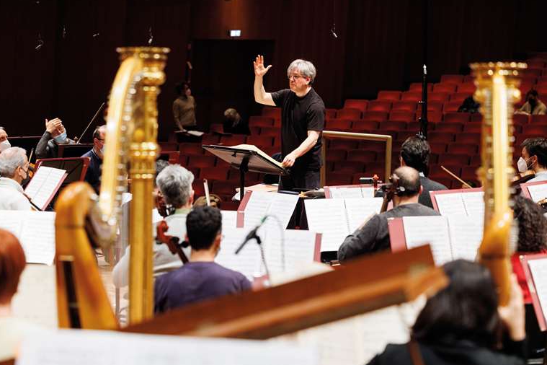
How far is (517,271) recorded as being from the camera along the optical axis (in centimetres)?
717

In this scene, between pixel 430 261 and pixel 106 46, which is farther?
pixel 106 46

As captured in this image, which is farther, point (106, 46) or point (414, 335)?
point (106, 46)

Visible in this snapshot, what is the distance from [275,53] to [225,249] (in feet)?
65.7

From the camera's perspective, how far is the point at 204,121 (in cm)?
2916

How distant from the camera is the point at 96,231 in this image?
11.1 ft

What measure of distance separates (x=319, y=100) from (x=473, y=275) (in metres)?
7.83

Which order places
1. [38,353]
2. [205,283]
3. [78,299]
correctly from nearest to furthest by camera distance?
[38,353] < [78,299] < [205,283]

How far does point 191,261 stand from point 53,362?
318cm

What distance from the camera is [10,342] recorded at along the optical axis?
12.4 ft

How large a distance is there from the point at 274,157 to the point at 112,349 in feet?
36.6

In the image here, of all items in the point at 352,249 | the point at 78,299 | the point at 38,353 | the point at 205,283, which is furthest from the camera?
the point at 352,249

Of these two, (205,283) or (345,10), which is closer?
(205,283)

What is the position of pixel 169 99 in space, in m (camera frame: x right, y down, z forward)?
(-1.72, -1.37, 26.80)

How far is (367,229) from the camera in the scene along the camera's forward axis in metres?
8.02

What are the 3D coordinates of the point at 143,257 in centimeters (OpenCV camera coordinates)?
(-31, 18, 384)

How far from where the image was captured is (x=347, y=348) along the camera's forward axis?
11.3 feet

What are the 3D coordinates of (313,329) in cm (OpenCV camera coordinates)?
(8, 30, 332)

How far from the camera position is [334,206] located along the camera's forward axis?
9101mm

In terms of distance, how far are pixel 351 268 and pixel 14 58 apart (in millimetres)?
21847

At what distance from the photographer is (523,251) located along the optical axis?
7326mm

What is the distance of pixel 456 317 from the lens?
3.54 m

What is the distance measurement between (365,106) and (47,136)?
34.1ft
